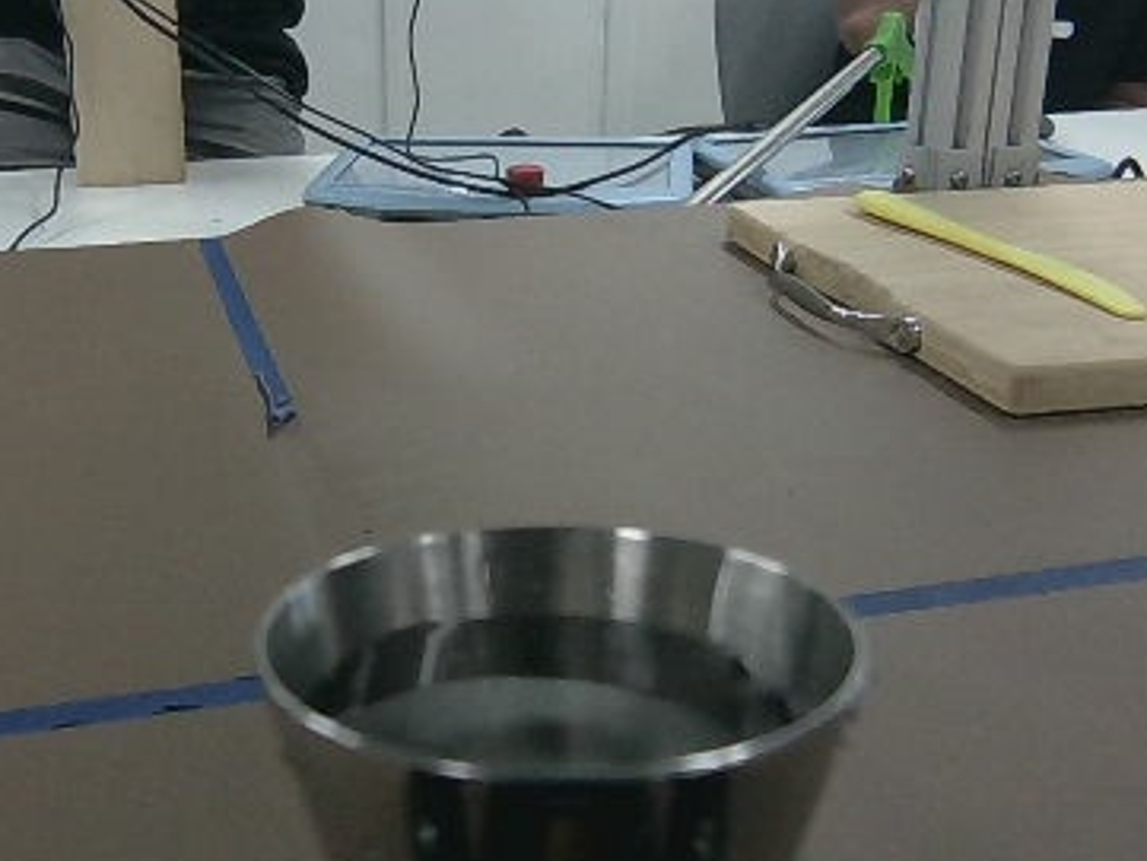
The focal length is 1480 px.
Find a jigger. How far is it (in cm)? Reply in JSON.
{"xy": [563, 738], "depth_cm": 15.7}
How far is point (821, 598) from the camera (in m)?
0.157
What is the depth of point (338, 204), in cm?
112.5
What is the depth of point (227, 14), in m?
1.598
